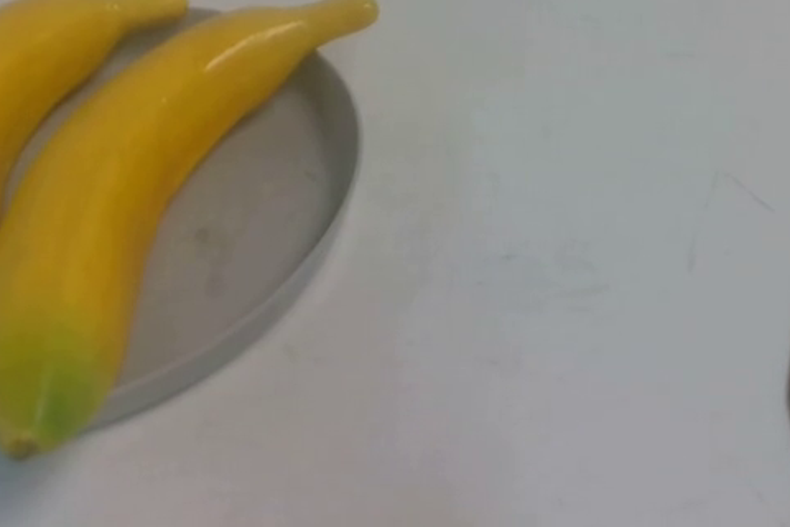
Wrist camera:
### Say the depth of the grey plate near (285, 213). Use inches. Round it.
roughly 13 in

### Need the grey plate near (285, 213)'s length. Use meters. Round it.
roughly 0.14 m

